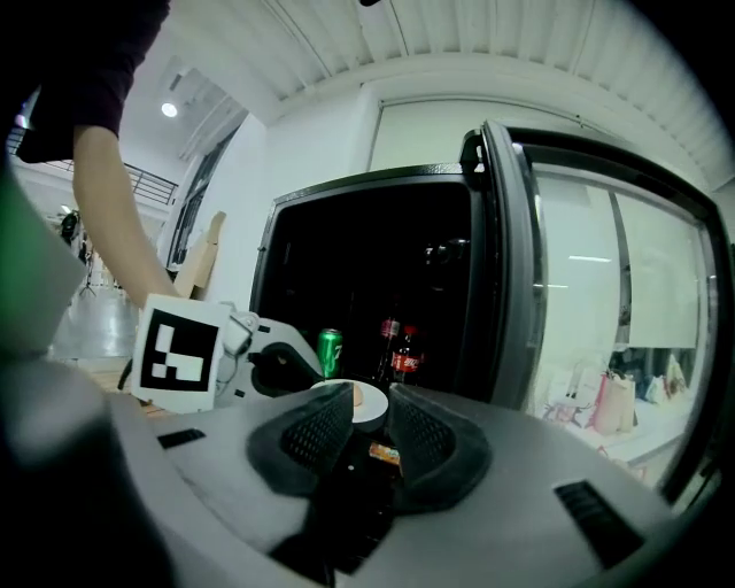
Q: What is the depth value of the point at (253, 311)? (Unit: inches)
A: about 11.5 in
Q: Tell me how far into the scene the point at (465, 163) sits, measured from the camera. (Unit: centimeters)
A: about 16.3 cm
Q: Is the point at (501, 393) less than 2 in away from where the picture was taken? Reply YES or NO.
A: NO
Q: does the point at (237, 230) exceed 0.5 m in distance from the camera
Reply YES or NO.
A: YES
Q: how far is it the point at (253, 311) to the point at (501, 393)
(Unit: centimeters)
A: about 37.5 cm
